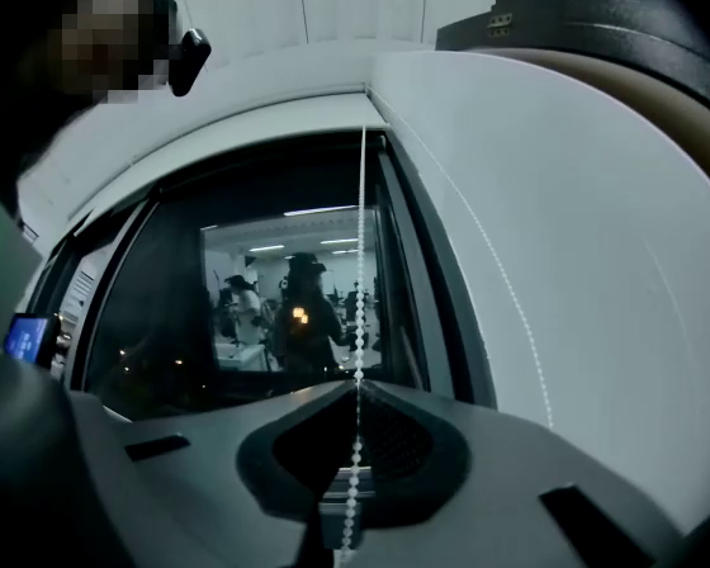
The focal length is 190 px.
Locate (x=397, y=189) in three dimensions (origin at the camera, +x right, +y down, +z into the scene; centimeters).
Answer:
(9.3, -20.9, 39.3)

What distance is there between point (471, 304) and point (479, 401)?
118 mm

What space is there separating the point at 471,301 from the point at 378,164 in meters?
0.442

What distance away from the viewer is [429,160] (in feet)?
1.030

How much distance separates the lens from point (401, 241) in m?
0.321

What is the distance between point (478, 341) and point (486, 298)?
5.3cm

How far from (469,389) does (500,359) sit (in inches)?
1.92

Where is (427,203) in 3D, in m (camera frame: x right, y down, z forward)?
(0.133, -0.148, 0.324)

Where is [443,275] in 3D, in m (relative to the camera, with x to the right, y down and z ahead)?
(0.122, -0.012, 0.252)

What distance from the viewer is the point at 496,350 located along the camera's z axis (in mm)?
178

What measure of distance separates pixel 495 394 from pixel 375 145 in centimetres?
64.2

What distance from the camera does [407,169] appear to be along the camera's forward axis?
1.271ft

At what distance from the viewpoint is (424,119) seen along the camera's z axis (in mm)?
297

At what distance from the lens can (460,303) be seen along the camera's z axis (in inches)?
8.97

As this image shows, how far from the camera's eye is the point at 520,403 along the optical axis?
0.132m

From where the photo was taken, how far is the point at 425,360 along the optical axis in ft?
0.739

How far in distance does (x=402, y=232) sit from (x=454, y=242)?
0.311 ft

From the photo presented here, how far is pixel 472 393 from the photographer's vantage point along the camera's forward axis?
17.7 cm
